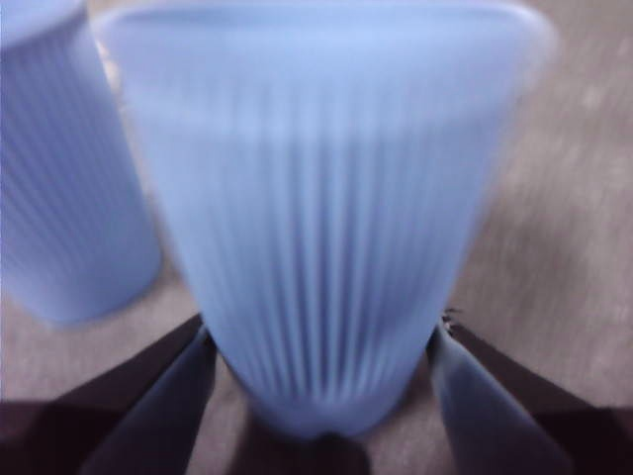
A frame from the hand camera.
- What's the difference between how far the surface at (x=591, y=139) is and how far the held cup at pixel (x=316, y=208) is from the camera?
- 146 millimeters, approximately.
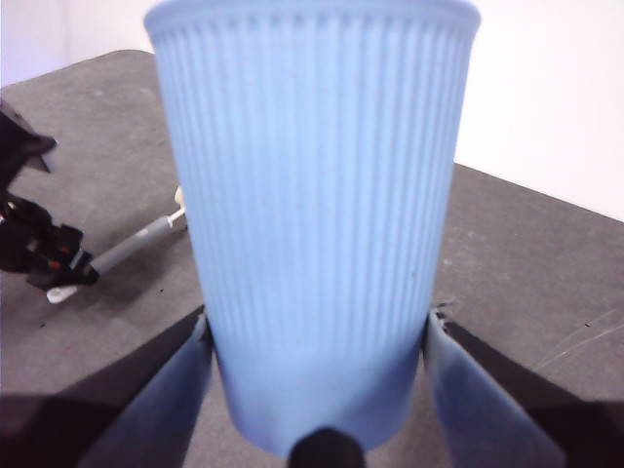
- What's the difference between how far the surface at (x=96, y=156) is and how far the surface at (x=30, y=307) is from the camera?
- 219 millimeters, approximately.
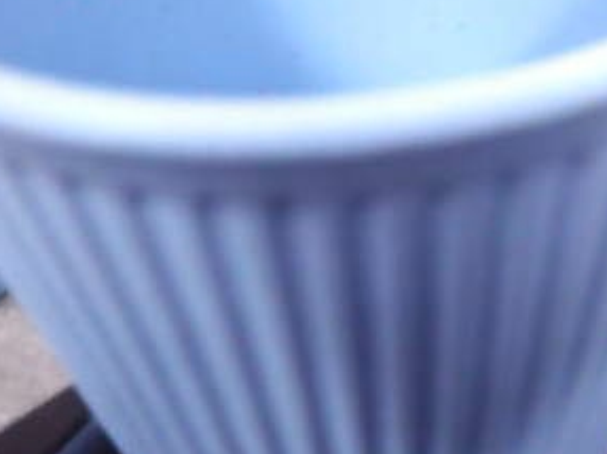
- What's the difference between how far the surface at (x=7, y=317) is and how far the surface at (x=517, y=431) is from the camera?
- 121 millimeters, approximately.
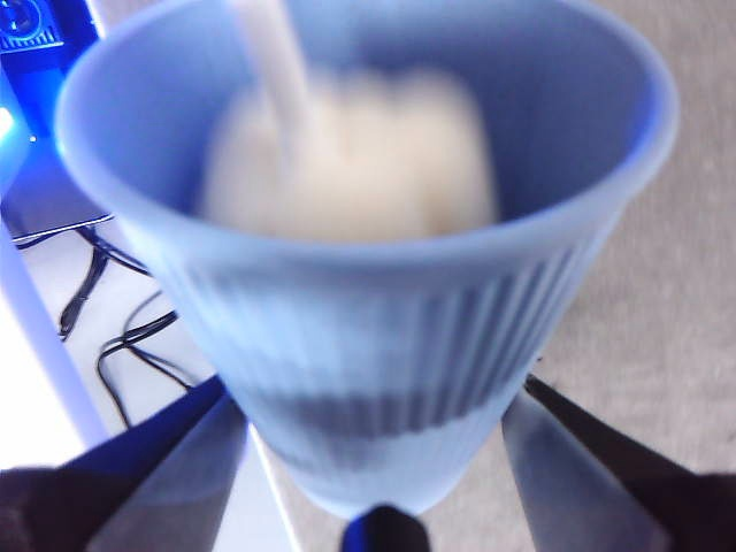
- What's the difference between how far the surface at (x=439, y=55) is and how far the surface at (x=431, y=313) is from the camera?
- 39 millimeters, approximately.
